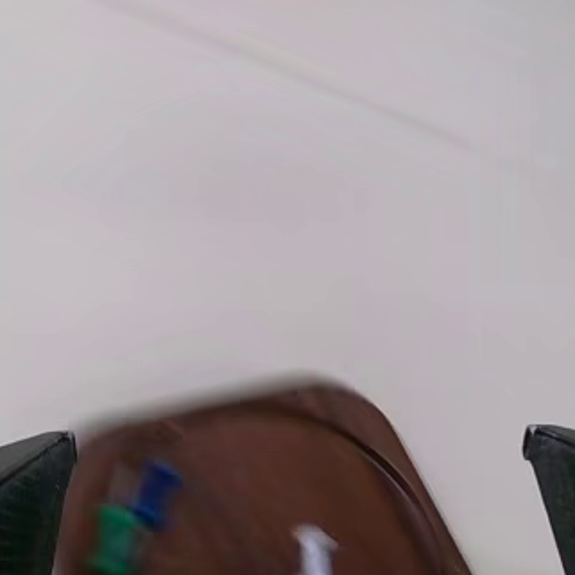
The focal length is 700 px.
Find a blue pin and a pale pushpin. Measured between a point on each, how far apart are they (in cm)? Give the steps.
Blue pin: at (162, 479), depth ≈ 15.8 cm
Pale pushpin: at (119, 536), depth ≈ 14.9 cm
Difference in the image plane ≈ 1.4 cm
Depth difference = 15.8 - 14.9 = 0.9 cm
Straight-line distance = √(difference in the image plane² + depth difference²) = √(1.4² + 0.9²) = 1.7 cm
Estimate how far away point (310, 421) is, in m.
0.177
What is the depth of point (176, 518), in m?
0.154
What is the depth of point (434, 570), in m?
0.166
